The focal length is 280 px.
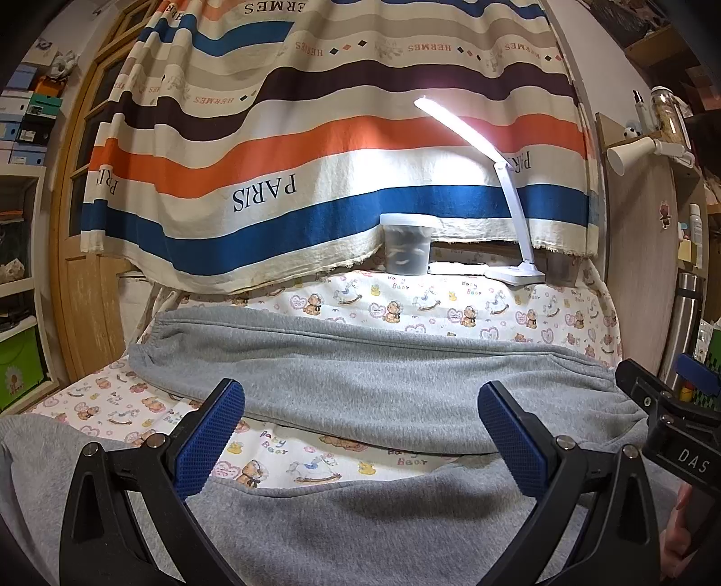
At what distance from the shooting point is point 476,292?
0.468m

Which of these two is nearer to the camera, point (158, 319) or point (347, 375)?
point (347, 375)

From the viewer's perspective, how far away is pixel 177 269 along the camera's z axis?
427 mm

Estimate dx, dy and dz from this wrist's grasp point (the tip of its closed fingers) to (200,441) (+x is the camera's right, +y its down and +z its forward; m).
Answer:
(-0.050, 0.010, -0.062)

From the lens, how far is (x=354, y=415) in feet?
0.918

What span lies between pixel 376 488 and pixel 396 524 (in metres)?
0.033

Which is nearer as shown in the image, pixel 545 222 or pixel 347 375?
pixel 347 375

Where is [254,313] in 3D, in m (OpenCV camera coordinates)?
(-0.175, 0.023, 0.437)

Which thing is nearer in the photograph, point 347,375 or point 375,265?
point 347,375

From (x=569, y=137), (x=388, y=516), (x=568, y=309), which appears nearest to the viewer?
(x=388, y=516)

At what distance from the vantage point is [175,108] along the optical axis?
1.145ft

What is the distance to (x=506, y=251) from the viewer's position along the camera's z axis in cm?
56.4

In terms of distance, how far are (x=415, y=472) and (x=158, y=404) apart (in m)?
0.333

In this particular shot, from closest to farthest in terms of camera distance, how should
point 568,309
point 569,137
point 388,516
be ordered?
point 388,516 → point 569,137 → point 568,309

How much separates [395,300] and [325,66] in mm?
473

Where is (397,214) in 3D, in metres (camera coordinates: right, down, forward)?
(0.068, -0.152, 0.474)

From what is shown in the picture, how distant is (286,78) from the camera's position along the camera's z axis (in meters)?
0.347

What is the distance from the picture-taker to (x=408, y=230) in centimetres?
46.5

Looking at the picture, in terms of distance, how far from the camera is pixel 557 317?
1.489 ft

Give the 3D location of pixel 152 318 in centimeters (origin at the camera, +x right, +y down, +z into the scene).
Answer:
(-42.8, 3.8, 45.2)

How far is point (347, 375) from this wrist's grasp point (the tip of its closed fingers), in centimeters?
23.1

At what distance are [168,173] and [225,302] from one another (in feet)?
0.855

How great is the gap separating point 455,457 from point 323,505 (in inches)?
5.40

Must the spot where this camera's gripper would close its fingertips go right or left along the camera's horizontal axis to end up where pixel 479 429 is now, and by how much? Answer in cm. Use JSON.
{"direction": "right", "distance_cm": 11.6}

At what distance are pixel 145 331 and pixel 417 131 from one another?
2.211 ft

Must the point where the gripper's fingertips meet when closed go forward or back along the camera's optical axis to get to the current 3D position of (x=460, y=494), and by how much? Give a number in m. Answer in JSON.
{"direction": "forward", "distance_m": 0.033}

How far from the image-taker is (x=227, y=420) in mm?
90
